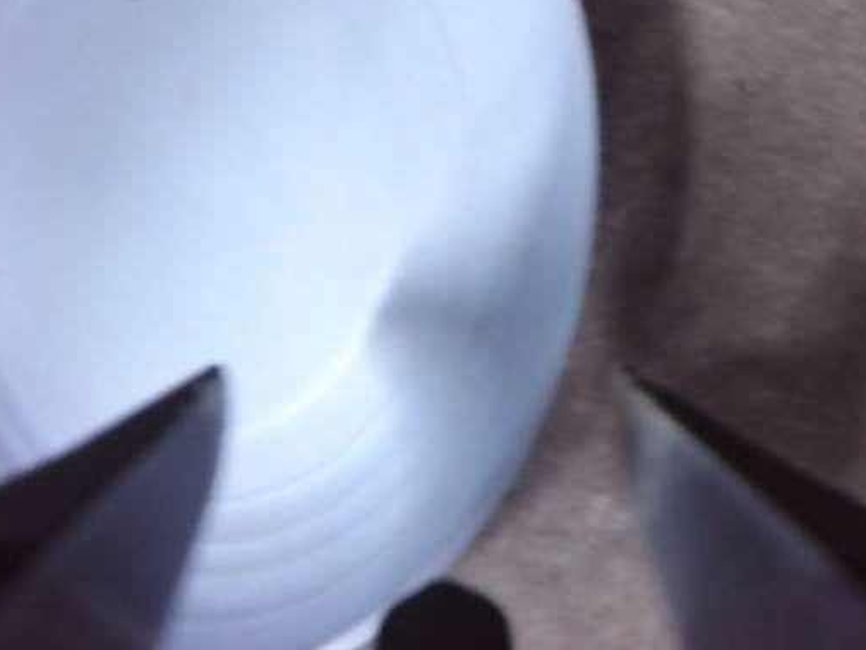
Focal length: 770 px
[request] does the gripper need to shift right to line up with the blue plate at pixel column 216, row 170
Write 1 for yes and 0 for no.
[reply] 0
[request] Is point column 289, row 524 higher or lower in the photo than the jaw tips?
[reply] In the photo, point column 289, row 524 appears lower than the jaw tips.
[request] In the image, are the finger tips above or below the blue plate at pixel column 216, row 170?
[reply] In the image, the finger tips are below the blue plate at pixel column 216, row 170.
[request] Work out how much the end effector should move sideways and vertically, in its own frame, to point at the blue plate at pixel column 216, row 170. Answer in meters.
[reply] Go 0.048 m to the left and 0.024 m up.
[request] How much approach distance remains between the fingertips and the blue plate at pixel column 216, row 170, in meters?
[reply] Something like 0.050 m.
